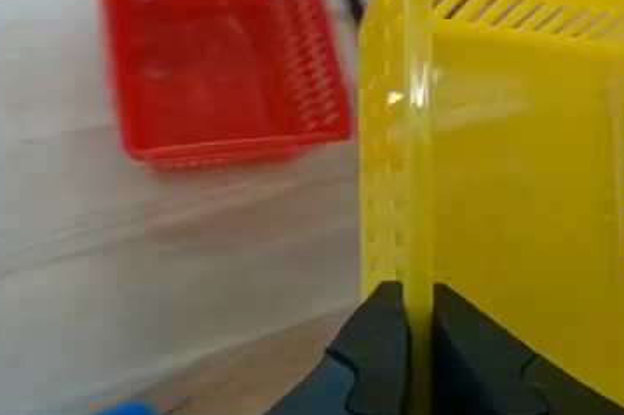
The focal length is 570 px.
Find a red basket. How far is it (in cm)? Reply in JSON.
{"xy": [230, 91], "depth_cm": 33.6}
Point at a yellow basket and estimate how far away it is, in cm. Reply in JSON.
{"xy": [602, 82], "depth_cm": 19.2}
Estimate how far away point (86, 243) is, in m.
0.288
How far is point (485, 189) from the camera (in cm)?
17.3
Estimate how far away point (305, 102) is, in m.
0.332
